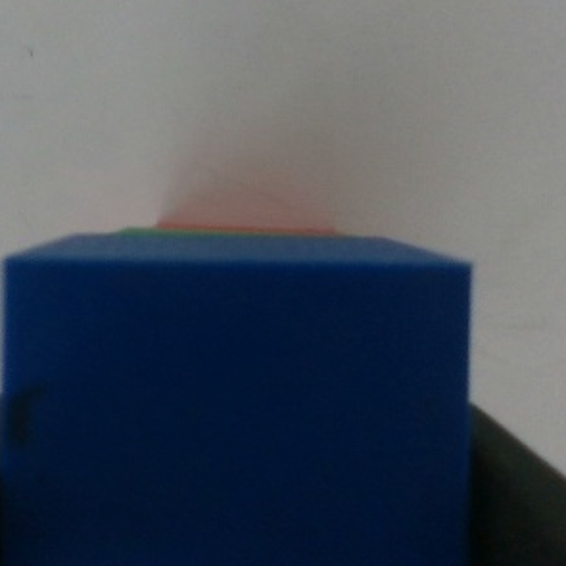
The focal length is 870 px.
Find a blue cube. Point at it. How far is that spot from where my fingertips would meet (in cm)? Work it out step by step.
Where the fingertips would meet: at (229, 461), depth ≈ 11.9 cm
Blue cube: at (233, 440), depth ≈ 9.7 cm
Forward = object depth - fingertip depth = 9.7 - 11.9 = -2.2 cm
Right of the fingertips ≈ -0.1 cm
Down from the fingertips ≈ -0.8 cm
Distance = √(forward² + right² + down²) = √((-2.2)² + (-0.1)² + (-0.8)²) = 2.3 cm
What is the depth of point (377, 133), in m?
0.234
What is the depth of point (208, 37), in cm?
23.4
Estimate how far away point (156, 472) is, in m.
0.096
